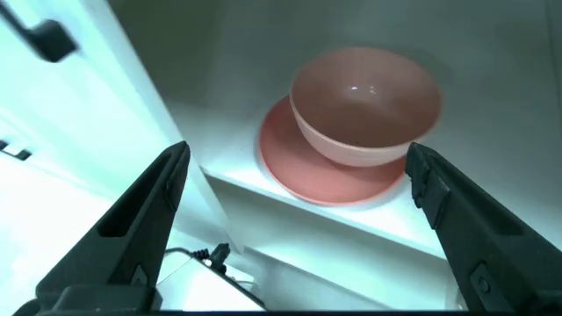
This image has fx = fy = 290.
Find the real distance, not the image one, between the spot at pixel (475,68) and the spot at pixel (202,99).
a: 0.17 meters
b: 0.35 meters
b
Is the spot at pixel (471,282) further away from the camera than the spot at pixel (202,99)?
a: No
b: Yes
a
Quick sanity check: the spot at pixel (475,68) more than 0.2 meters out from the camera?
a: No
b: Yes
b
The spot at pixel (173,101) and the spot at pixel (522,211): distance?
a: 0.42 meters
b: 0.64 meters
a
is the spot at pixel (54,81) closer than 0.1 meters to the camera
a: No
b: Yes
a
is the spot at pixel (522,211) more distant from the lens than the spot at pixel (173,101)
a: No
b: Yes
a
